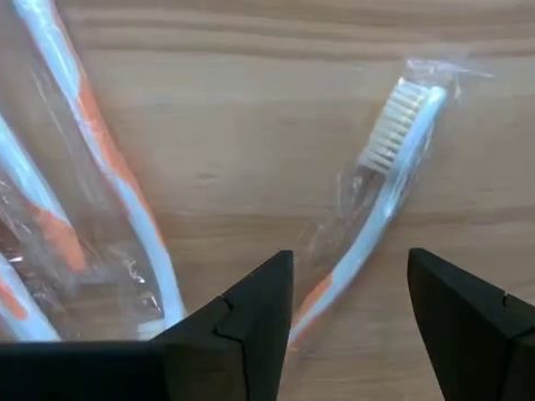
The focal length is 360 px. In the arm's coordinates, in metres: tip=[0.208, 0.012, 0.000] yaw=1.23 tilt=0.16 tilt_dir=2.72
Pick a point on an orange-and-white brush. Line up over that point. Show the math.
Orange-and-white brush: at (376, 212)
Going straight down, the gripper lands at: (351, 245)
Offset right in the picture ~ 0.008 m
Offset up in the picture ~ 0.011 m
Picture right, in the arm's axes = (cos(yaw), sin(yaw)) = (cos(1.23), sin(1.23)) = (0.334, 0.942)
Picture up, in the arm's axes = (-sin(yaw), cos(yaw)) = (-0.942, 0.334)
Move = offset right * picture right + offset up * picture up = 0.008 * (0.334, 0.942) + 0.011 * (-0.942, 0.334) = (-0.008, 0.011) m
Goal = tip + move = (0.208, 0.012) + (-0.008, 0.011) = (0.200, 0.023) m
Length of the move = sqrt((-0.008)**2 + 0.011**2) = 0.014 m
Lined up already (within 0.02 m)? 0.014 < 0.02, so yes
